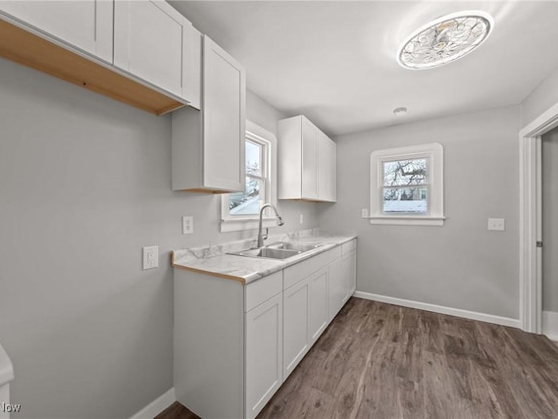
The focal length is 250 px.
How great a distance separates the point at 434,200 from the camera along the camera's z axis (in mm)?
3103

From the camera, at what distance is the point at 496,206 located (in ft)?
9.18

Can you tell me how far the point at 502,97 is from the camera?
2.57 metres

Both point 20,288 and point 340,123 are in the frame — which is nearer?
point 20,288

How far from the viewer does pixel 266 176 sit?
2703 mm

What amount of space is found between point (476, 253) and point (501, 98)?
1700 millimetres

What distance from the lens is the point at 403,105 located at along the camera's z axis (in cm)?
275

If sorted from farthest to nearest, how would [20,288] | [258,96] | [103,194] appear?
1. [258,96]
2. [103,194]
3. [20,288]

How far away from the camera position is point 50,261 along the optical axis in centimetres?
113

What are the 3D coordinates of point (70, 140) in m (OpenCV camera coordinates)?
(-1.00, -0.33, 1.19)

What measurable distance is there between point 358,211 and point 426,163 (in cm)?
105

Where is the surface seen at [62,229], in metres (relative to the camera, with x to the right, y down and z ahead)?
(-1.01, 0.09, 1.16)

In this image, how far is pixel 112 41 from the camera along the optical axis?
1.04 metres

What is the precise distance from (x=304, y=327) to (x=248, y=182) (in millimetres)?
1427

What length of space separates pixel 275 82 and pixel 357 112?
1.18 m

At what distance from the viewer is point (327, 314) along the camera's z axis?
249 cm

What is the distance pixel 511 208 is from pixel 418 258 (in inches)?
43.4

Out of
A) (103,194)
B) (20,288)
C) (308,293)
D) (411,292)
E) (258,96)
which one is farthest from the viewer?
(411,292)

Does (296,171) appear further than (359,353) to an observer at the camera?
Yes

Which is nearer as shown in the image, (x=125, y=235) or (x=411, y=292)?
(x=125, y=235)

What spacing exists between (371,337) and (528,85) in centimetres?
281

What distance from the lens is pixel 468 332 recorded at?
2.57 meters

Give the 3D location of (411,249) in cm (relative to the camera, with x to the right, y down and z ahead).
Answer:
(173, 52, 323)
